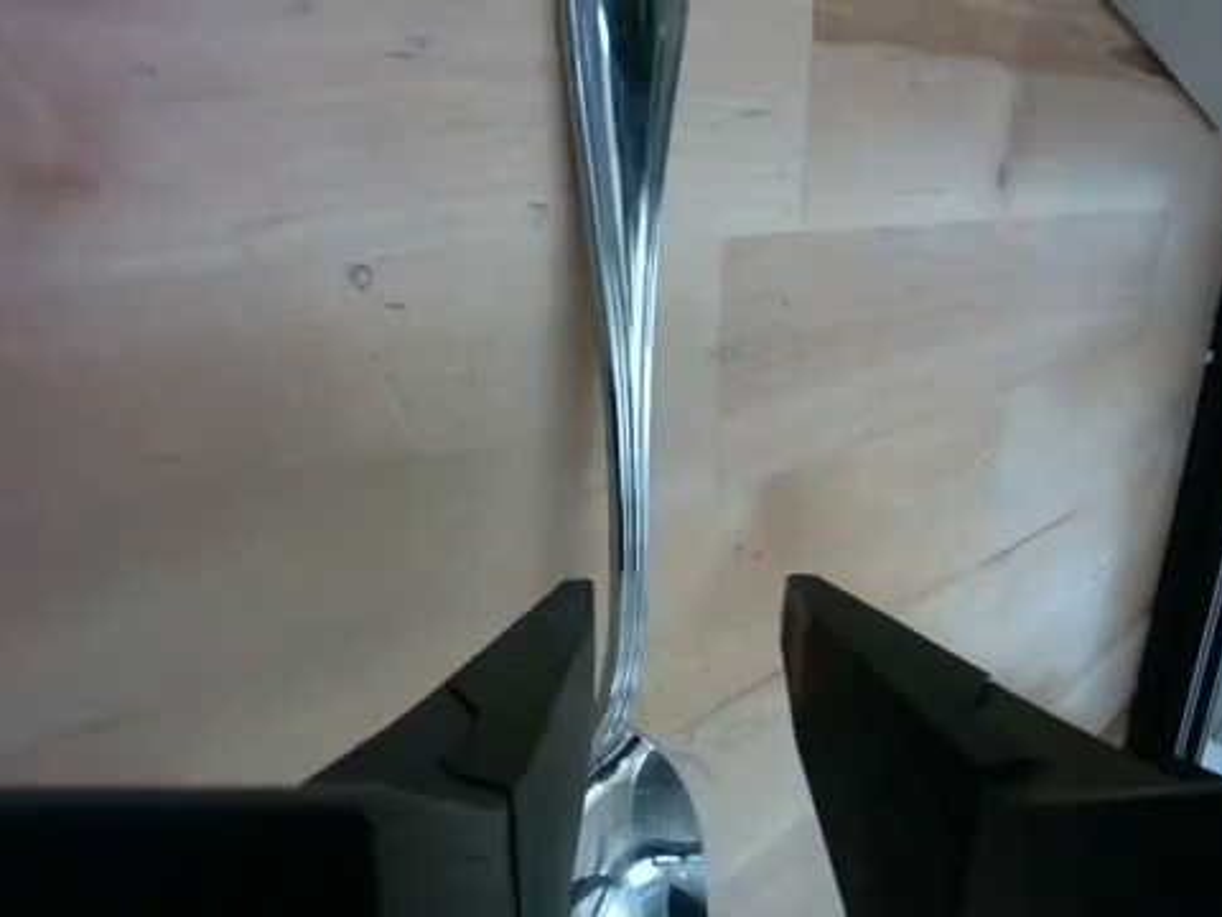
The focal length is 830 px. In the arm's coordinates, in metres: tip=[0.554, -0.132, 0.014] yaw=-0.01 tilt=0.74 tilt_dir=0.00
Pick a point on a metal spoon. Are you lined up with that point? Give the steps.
Metal spoon: pixel (622, 383)
Spot straight below the gripper: (580, 555)
Error right in the picture ≈ 0.005 m
Error up in the picture ≈ 0.027 m
Picture right, in the arm's axes = (cos(yaw), sin(yaw)) = (cos(-0.01), sin(-0.01)) = (1.000, -0.010)
Picture up, in the arm's axes = (-sin(yaw), cos(yaw)) = (0.010, 1.000)
Move = error right × picture right + error up × picture up = 0.005 × (1.000, -0.010) + 0.027 × (0.010, 1.000) = (0.005, 0.027) m
Goal = tip + move = (0.554, -0.132) + (0.005, 0.027) = (0.559, -0.105) m
Length of the move = √(0.005² + 0.027²) = 0.027 m
Lined up (within 0.02 m)? 0.027 ≥ 0.02, so no
